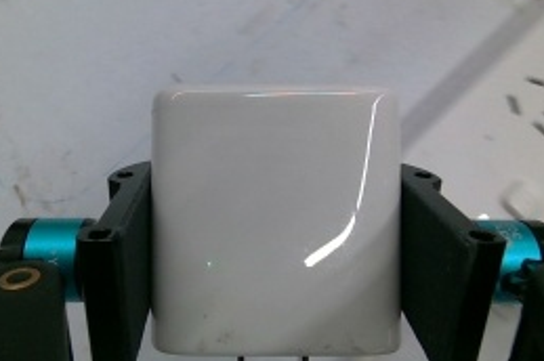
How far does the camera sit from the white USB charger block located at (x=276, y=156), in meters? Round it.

0.09 meters.

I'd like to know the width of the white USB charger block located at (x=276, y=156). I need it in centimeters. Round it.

5 centimeters.

